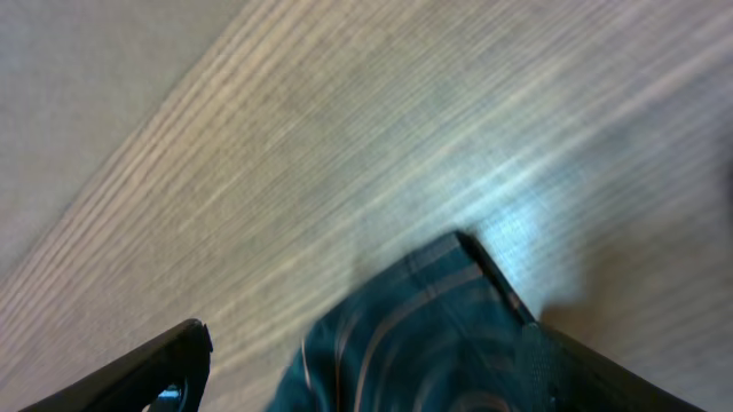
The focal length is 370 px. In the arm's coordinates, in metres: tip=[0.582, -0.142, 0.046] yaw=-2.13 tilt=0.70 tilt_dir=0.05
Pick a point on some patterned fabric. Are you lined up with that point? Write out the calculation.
Patterned fabric: at (408, 349)
Where the gripper would land if lowered straight down: (420, 313)
Offset right in the picture ~ -0.005 m
Offset up in the picture ~ -0.014 m
Picture right, in the arm's axes = (cos(yaw), sin(yaw)) = (cos(-2.13), sin(-2.13)) = (-0.531, -0.848)
Picture up, in the arm's axes = (-sin(yaw), cos(yaw)) = (0.848, -0.531)
Move = offset right * picture right + offset up * picture up = -0.005 * (-0.531, -0.848) + (-0.014) * (0.848, -0.531) = (-0.009, 0.012) m
New position = tip + move = (0.582, -0.142) + (-0.009, 0.012) = (0.573, -0.130) m
Distance to move = sqrt((-0.009)**2 + 0.012**2) = 0.015 m
Lined up (within 0.02 m)? 0.015 < 0.02, so yes
